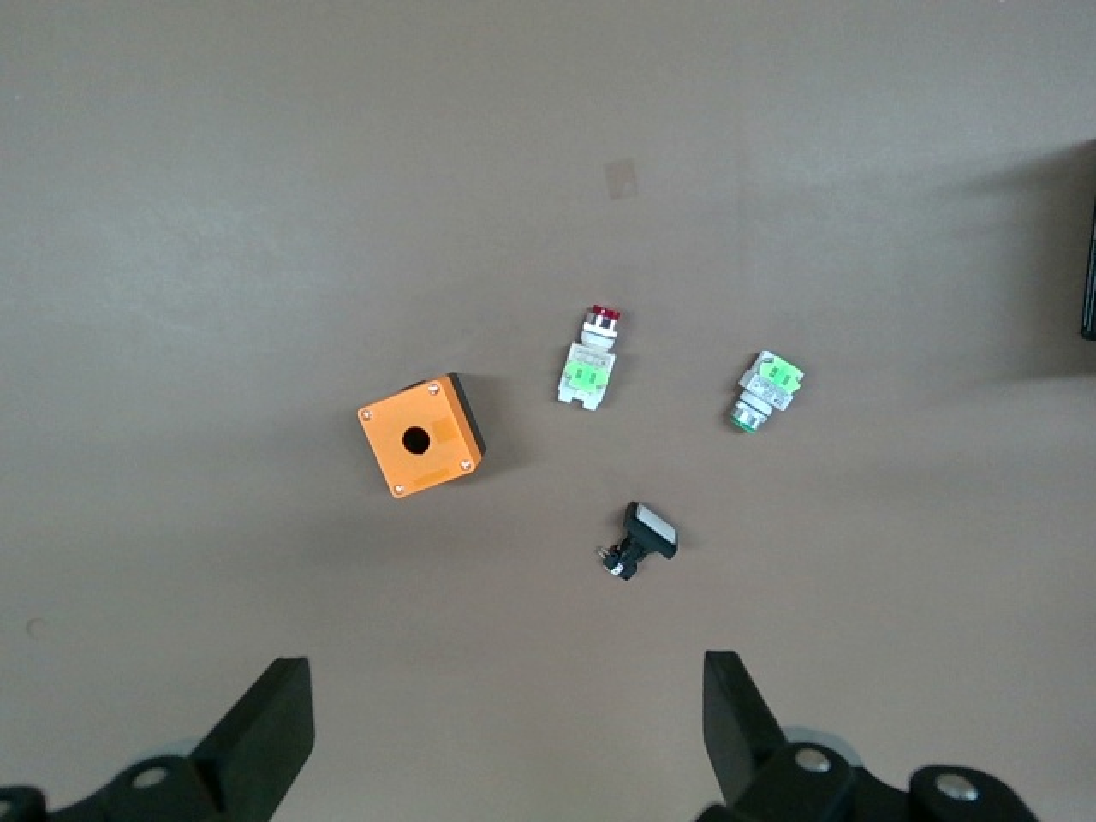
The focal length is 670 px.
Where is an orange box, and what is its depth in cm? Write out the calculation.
Position in the image: (423, 437)
Opposite edges: (405, 390), (442, 482)
Span in the image = √((442 − 405)² + (482 − 390)²) = 99 px
Real span ≈ 7.7 cm
Depth = focal length × real span / span in the image = 670 × 7.7 / 99 = 52.1 cm
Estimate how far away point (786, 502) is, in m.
0.573
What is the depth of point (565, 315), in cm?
55.4
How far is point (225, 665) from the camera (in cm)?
62.8
